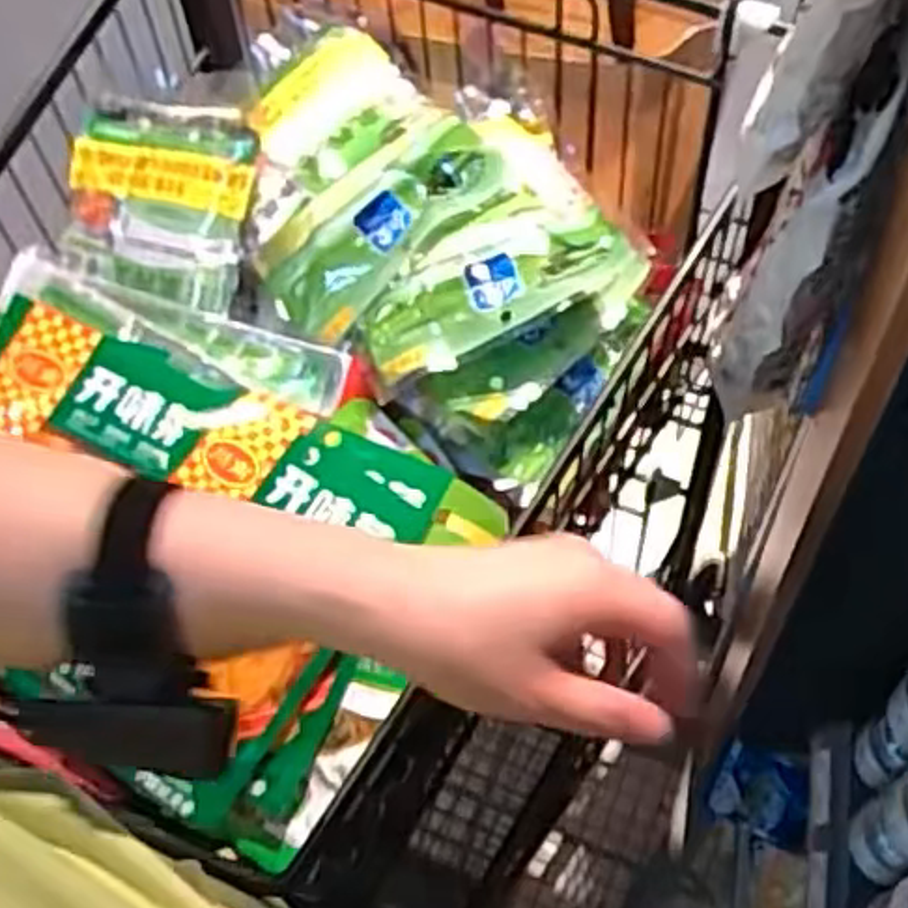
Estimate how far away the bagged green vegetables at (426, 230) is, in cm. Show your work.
Edge pixels: (259, 44), (616, 349)
True size ≈ 29.2 cm
Size in pixels = √((616 − 259)² + (349 − 44)²) = 470 px
Focal length ≈ 1060 px
Depth = focal length × true size ÷ size in pixels = 1060 × 29.2 ÷ 470 = 65.9 cm
